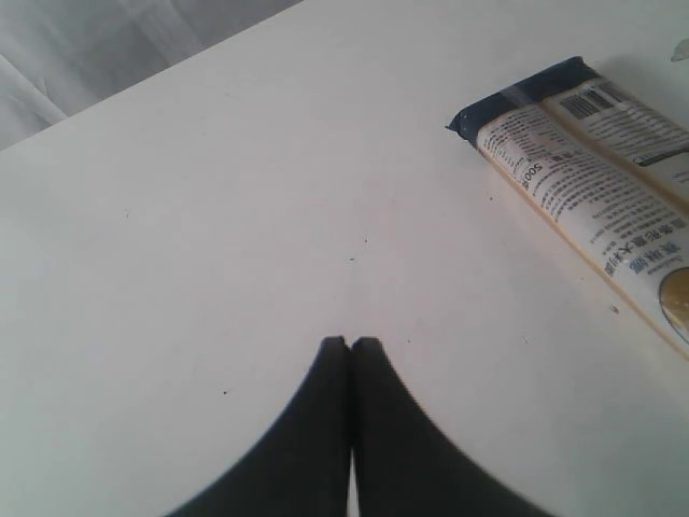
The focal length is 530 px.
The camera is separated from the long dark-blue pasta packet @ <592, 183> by 0.250 m.
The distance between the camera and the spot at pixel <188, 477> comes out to 0.273 m.
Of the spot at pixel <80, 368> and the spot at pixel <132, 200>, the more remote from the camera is the spot at pixel <132, 200>.
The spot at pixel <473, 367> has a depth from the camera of 0.247 m.
